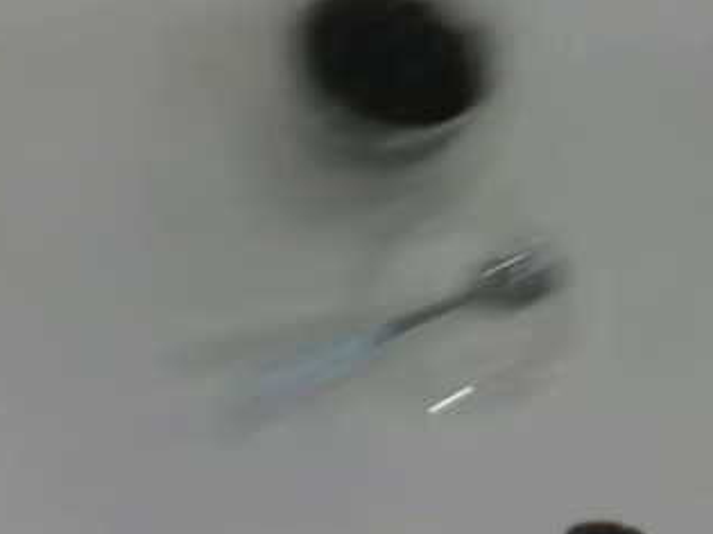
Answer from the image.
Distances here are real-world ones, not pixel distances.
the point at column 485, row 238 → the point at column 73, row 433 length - 18 cm.
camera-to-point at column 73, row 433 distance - 52 cm.
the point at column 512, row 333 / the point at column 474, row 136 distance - 9 cm.
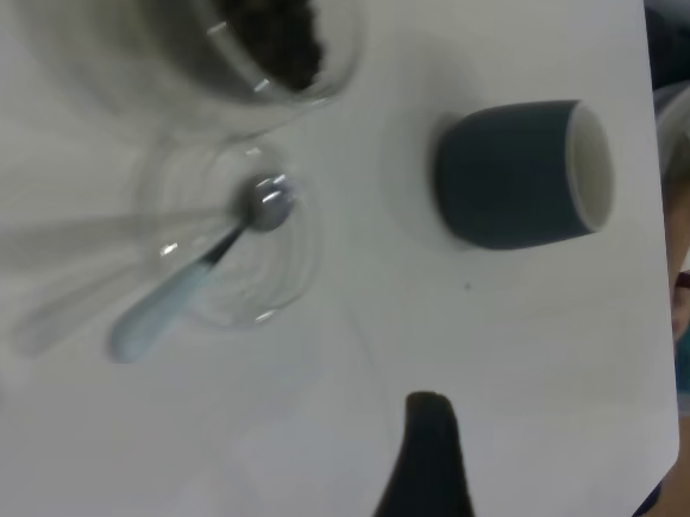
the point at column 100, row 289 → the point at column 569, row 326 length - 46 cm.
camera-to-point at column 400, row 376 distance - 42 cm.
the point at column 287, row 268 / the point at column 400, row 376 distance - 11 cm.
